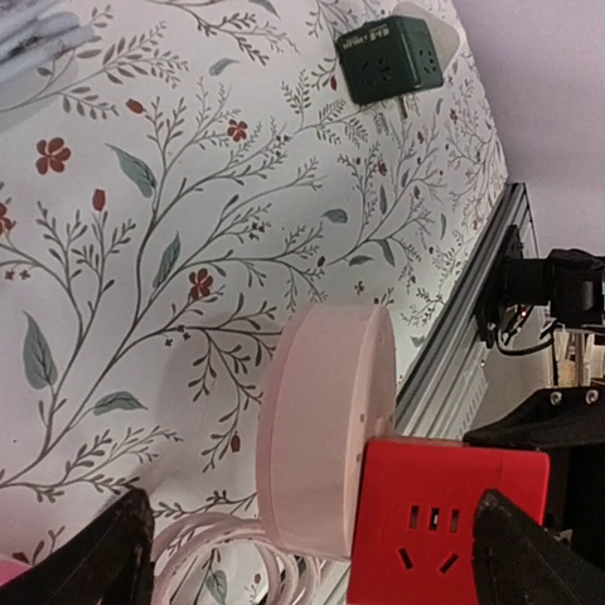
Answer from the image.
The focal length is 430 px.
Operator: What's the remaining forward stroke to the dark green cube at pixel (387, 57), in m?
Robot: 0.248 m.
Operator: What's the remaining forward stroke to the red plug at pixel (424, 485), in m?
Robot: 0.023 m.
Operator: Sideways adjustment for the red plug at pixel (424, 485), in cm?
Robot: 3.4 cm right, approximately.
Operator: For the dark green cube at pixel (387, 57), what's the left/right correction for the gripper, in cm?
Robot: Roughly 5.1 cm right.
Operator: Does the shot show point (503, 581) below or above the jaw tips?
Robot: In the shot, point (503, 581) is below the jaw tips.
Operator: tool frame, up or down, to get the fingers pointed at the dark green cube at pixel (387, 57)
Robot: Move up.
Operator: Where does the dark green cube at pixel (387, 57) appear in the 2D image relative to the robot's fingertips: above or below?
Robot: The dark green cube at pixel (387, 57) appears above the robot's fingertips in the 2D image.
